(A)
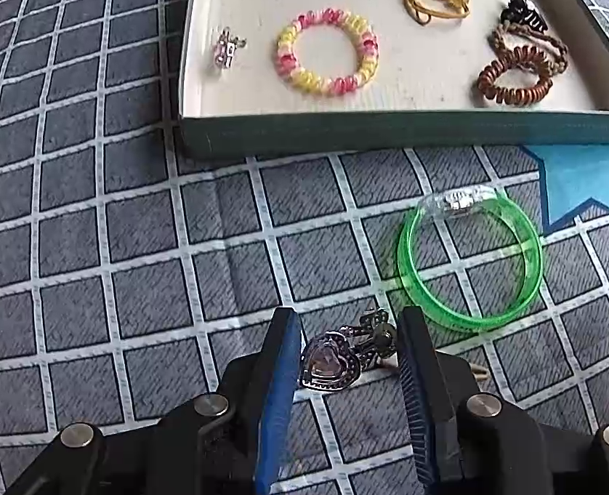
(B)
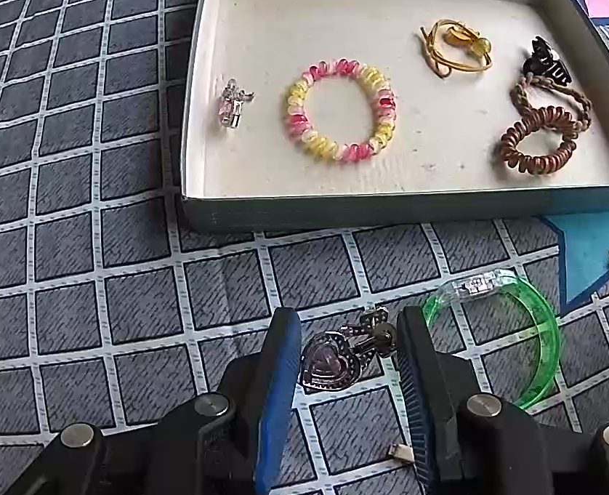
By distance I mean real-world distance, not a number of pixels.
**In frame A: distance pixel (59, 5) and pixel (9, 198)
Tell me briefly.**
That's roughly 178 millimetres.

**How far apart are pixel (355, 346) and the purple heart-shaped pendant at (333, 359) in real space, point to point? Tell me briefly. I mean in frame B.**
I get 7 millimetres.

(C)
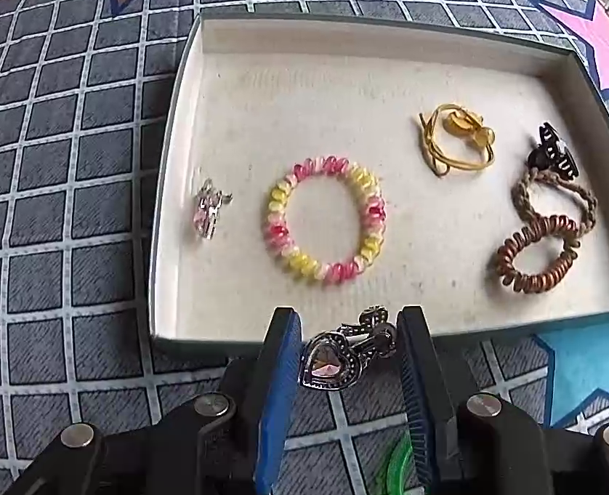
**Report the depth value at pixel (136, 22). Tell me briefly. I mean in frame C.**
Approximately 305 millimetres.

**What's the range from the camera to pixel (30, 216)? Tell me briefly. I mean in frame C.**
It's 233 millimetres away.

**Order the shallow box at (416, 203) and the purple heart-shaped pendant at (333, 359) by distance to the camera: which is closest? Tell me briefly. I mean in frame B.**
The purple heart-shaped pendant is the nearer one.

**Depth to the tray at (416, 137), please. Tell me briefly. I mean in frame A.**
233 millimetres, roughly.

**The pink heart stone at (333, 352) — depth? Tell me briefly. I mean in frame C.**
Around 133 millimetres.

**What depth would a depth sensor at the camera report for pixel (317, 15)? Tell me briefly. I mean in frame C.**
272 millimetres, roughly.

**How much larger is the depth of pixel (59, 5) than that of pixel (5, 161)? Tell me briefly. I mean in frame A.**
That's about 54 millimetres.

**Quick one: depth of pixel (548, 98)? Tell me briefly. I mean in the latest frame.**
302 millimetres or so.

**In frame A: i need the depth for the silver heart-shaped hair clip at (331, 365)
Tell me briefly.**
That's 128 millimetres.

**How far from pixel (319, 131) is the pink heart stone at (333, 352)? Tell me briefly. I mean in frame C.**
Best guess: 169 millimetres.

